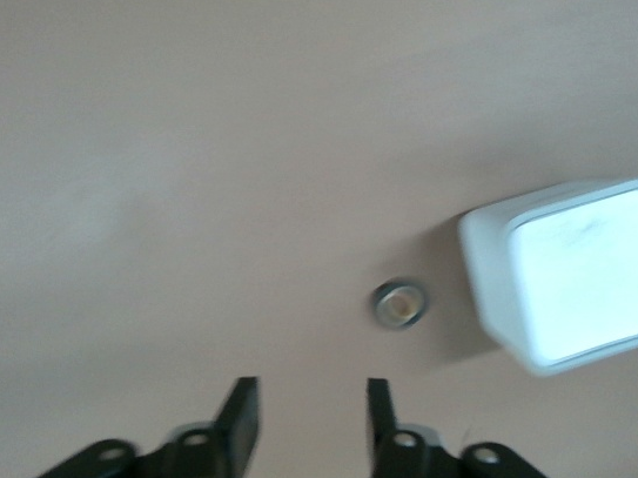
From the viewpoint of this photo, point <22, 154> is 46.2 centimeters away.
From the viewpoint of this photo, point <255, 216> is 48.1 centimeters away.
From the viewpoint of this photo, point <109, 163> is 46.8 centimeters away.
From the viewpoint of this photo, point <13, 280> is 47.7 centimeters away.
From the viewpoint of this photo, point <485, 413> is 52.2 centimeters away.
